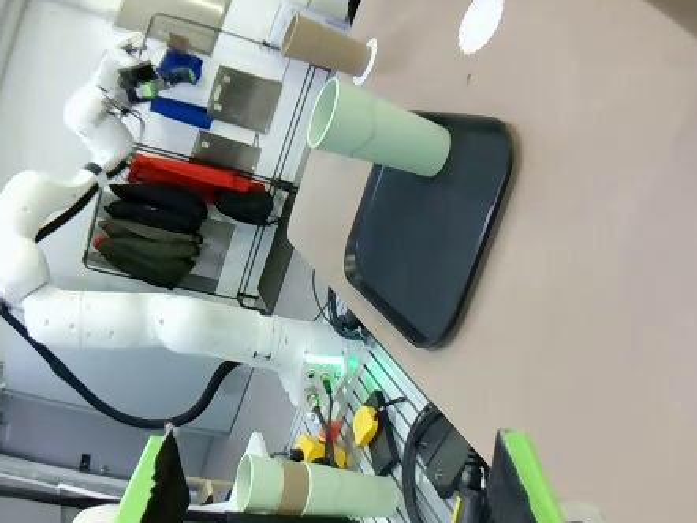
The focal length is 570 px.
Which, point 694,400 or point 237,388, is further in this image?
point 237,388

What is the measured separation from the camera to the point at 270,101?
4342 mm

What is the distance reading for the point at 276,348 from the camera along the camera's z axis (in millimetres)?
1089

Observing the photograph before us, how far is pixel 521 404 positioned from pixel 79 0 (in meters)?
4.575

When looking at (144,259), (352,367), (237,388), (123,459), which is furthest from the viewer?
(123,459)

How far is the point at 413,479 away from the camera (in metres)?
0.824

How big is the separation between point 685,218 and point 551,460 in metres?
0.212

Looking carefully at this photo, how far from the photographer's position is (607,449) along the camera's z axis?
1.214 ft

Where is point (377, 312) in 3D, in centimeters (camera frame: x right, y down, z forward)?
(3.9, 6.8, 75.7)

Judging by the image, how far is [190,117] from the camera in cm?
416.3

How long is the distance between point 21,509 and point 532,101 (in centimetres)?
373.2

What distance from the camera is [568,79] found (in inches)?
19.82

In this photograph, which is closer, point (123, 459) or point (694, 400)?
point (694, 400)

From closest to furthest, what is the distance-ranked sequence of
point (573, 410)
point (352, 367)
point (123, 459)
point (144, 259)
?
point (573, 410), point (352, 367), point (144, 259), point (123, 459)

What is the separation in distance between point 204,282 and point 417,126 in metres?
4.132

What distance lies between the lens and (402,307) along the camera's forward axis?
2.290 ft

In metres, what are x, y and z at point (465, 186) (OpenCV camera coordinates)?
(0.132, -0.084, 0.629)

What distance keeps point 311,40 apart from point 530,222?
63.5 centimetres

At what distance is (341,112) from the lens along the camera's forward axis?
2.011 ft

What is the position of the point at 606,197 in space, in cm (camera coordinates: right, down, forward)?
(21.0, -5.3, 43.3)

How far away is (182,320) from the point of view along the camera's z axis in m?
0.997

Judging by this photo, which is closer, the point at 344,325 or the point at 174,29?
the point at 344,325

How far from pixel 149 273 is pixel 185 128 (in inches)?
45.46
